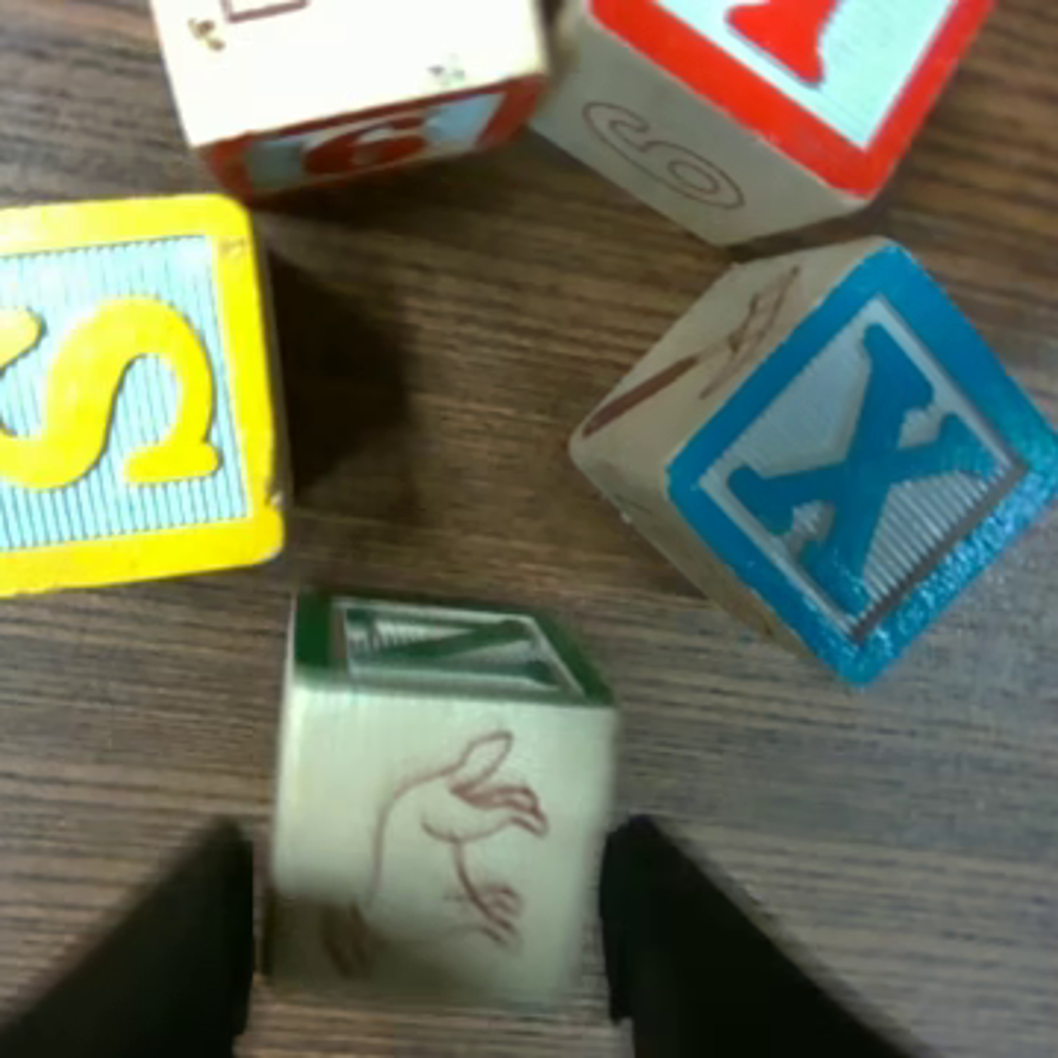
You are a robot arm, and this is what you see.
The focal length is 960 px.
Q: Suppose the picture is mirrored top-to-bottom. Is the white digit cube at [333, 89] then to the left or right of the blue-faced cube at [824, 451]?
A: left
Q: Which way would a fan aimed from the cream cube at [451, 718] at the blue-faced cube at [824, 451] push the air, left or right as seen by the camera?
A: right
